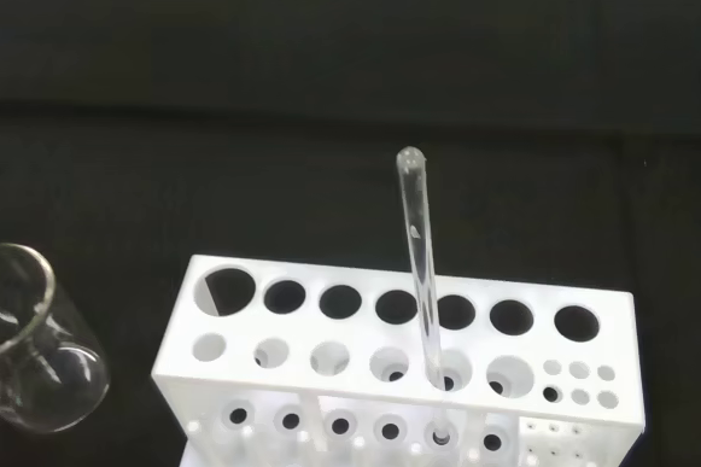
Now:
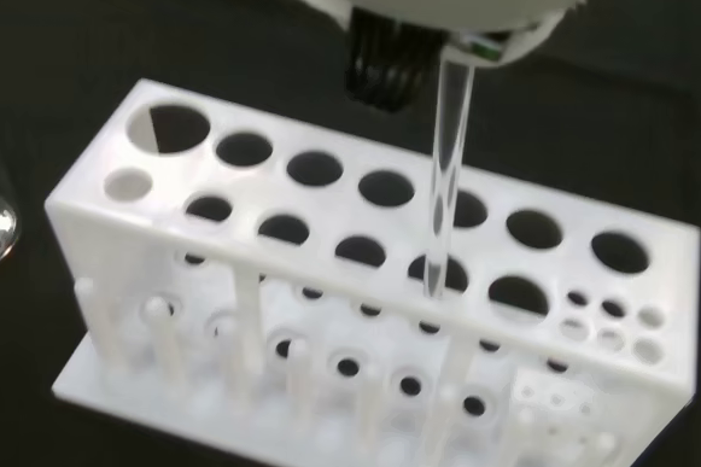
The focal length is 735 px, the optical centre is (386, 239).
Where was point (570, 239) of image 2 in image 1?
[538, 320]
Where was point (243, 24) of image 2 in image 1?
[239, 143]
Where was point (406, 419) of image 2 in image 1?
[442, 464]
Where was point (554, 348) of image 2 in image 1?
[541, 412]
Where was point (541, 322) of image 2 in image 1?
[528, 393]
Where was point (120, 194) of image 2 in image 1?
[204, 356]
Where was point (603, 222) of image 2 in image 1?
[561, 301]
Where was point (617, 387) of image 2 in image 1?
[591, 427]
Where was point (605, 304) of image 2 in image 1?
[572, 369]
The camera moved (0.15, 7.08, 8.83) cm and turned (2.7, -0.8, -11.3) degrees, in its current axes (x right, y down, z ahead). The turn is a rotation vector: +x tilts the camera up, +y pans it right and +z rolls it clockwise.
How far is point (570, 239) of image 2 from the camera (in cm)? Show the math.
Same point in image 1: (538, 320)
Lens distortion: small
With the camera's turn undone = (538, 320) rotated by (-2.7, 0.8, 11.3) degrees = (527, 385)
Shift in y = 385 - 239 = 146 px
Pixels from centre = 385 - 239 = 146 px
Depth = (focal length × move down - pixels from centre × move ahead) / shift = (735 × 7.08 - 146 × 8.83) / 146 = (5203.8 - 1289.18) / 146 = 3914.62 / 146 = 26.8 cm
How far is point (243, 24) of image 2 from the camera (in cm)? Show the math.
Same point in image 1: (239, 143)
Lens distortion: small
With the camera's turn undone = (239, 143) rotated by (-2.7, 0.8, 11.3) degrees = (268, 152)
Shift in y = 152 - 24 = 128 px
Pixels from centre = 152 - 239 = -87 px
Depth = (focal length × move down - pixels from centre × move ahead) / shift = (735 × 7.08 - (-87) × 8.83) / 128 = (5203.8 - (-768.21)) / 128 = 5972.01 / 128 = 46.7 cm
